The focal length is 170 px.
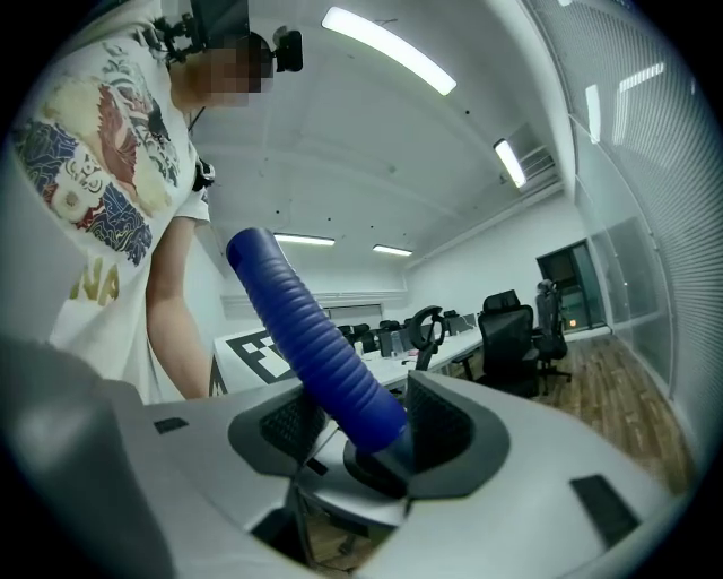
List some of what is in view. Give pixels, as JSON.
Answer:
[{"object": "ribbed blue sleeve", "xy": [312, 339]}]

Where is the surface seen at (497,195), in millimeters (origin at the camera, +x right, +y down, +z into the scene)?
(3102, -2276, 3104)

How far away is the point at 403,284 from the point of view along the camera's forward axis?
5.930 meters

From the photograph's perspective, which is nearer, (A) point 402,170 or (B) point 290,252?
(A) point 402,170

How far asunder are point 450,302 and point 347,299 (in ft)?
9.606

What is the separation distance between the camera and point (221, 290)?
127.26 inches

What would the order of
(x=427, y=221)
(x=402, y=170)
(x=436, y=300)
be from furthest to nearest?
(x=436, y=300) > (x=427, y=221) > (x=402, y=170)

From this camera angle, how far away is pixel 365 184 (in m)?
2.842

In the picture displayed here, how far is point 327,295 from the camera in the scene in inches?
177.63

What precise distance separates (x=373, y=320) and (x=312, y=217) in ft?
11.724

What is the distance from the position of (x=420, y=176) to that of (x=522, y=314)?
2883 mm

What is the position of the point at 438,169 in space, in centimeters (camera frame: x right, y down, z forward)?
(134.6, -225.6, 260.2)

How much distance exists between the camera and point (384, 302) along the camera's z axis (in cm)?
572.2

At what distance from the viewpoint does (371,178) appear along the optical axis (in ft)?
8.809

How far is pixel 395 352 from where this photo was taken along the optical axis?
1.492 m

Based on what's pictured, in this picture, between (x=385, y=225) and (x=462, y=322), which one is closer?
(x=462, y=322)

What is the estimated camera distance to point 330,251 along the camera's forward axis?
475.5 centimetres

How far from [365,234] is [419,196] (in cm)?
171.6
